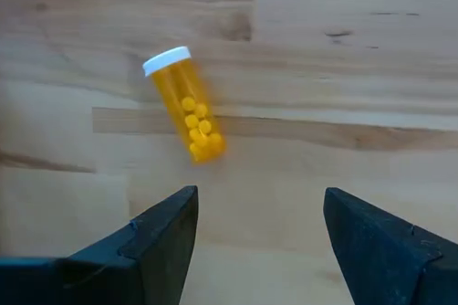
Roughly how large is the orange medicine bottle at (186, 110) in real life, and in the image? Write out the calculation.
Real size ≈ 6.6 cm
Edges: (163, 53), (207, 160)
Size in the image = sqrt((207 - 163)^2 + (160 - 53)^2) = 116 px
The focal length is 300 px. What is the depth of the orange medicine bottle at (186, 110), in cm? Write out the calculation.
Depth = focal length * real size / size in the image = 300 * 6.6 / 116 = 17.1 cm
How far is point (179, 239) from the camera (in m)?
0.081
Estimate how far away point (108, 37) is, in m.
0.183
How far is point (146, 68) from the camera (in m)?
0.165
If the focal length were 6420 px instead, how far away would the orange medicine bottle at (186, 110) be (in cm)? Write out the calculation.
Depth = focal length * real size / size in the image = 6420 * 6.6 / 116 = 365.3 cm
